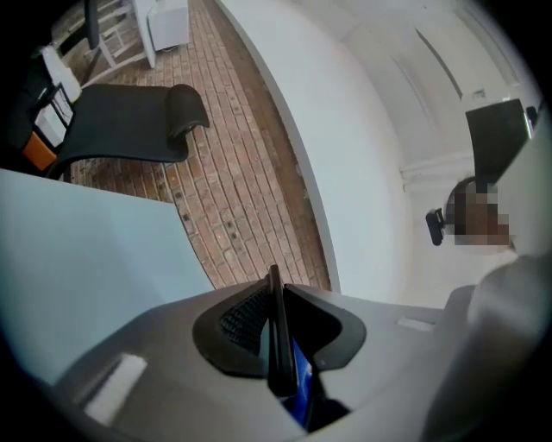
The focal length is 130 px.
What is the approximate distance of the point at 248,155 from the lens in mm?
639

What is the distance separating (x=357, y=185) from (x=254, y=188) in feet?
2.123

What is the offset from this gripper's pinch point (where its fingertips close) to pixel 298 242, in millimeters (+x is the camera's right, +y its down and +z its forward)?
(128, 88, 664)

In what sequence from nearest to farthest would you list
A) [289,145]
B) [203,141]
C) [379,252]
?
[203,141]
[289,145]
[379,252]

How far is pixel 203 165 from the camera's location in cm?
55.7

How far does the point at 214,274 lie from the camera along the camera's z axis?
1.948 ft

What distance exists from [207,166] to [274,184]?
358mm

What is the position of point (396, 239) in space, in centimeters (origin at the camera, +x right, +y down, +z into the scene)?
(117.6, 20.4, 100.5)

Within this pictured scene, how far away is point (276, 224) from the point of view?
71.4cm

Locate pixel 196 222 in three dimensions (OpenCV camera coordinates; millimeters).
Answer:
(-375, 16, 556)

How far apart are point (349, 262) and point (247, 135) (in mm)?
970

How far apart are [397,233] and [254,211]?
1.356 m

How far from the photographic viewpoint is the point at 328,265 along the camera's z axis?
792mm

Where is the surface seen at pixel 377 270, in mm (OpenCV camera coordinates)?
(844, 434, 888)

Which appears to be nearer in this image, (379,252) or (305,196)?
(305,196)

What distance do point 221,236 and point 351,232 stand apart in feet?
2.434

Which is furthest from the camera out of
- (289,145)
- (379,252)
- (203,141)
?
(379,252)

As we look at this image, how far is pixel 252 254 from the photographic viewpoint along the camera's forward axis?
0.667 m

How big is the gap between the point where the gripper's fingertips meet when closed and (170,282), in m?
0.360

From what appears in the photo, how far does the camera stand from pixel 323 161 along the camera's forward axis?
64.2 centimetres

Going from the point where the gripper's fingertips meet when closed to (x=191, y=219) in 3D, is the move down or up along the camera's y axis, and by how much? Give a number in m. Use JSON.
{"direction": "up", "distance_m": 0.049}

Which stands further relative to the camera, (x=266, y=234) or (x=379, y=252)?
(x=379, y=252)

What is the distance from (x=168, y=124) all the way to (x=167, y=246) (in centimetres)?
45.8

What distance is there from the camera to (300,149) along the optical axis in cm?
63.9

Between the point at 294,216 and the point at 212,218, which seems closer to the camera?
the point at 212,218

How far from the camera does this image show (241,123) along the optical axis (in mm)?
612

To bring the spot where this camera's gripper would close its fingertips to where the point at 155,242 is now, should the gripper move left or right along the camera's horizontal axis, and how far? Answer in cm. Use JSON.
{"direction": "left", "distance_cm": 34.3}
